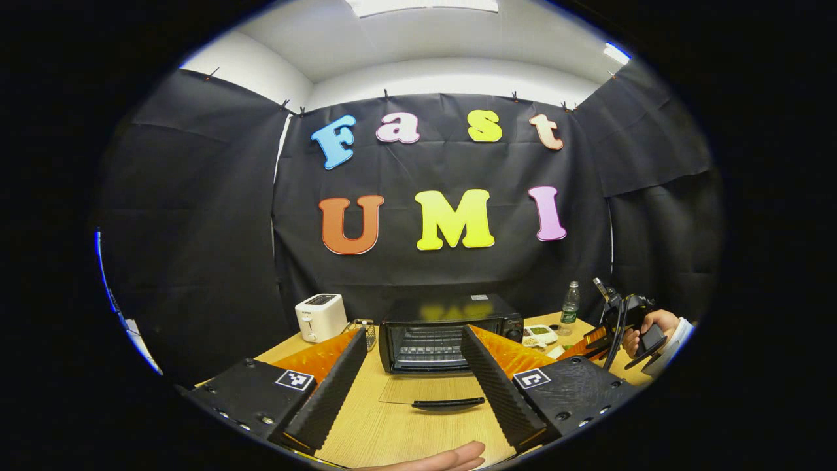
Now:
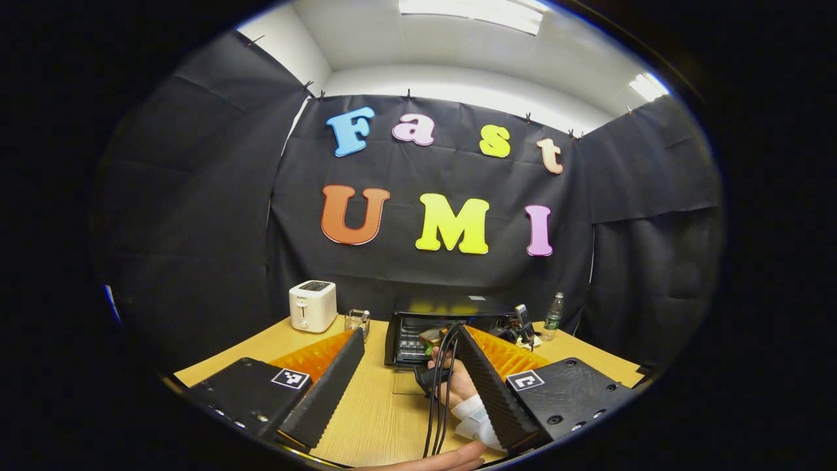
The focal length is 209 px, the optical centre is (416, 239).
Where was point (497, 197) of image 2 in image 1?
[497, 183]
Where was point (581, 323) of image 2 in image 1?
[607, 309]
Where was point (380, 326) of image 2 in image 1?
hidden
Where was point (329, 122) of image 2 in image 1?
[314, 136]
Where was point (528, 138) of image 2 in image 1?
[519, 117]
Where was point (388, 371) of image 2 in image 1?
[389, 378]
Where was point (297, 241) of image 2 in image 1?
[304, 257]
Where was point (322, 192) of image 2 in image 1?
[319, 207]
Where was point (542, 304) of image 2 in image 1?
[560, 293]
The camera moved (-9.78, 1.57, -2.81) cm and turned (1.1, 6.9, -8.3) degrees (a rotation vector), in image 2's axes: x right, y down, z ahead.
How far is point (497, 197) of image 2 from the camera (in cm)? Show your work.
Match in image 1: (497, 183)
Lens distortion: too large to triangulate
Estimated depth: about 92.1 cm
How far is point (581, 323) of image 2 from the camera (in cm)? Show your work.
Match in image 1: (607, 309)
Lens distortion: too large to triangulate
Estimated depth: about 82.3 cm
